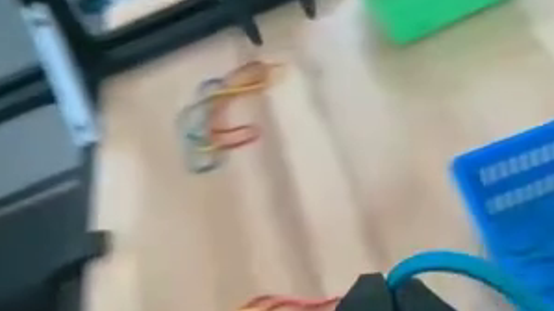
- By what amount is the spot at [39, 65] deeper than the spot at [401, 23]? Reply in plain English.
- The depth of the spot at [39, 65] exceeds that of the spot at [401, 23] by 8.4in.
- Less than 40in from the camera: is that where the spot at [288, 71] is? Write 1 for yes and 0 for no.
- 1
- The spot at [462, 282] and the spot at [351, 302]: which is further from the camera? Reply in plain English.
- In terms of distance to the camera, between the spot at [462, 282] and the spot at [351, 302] the larger belongs to the spot at [462, 282].
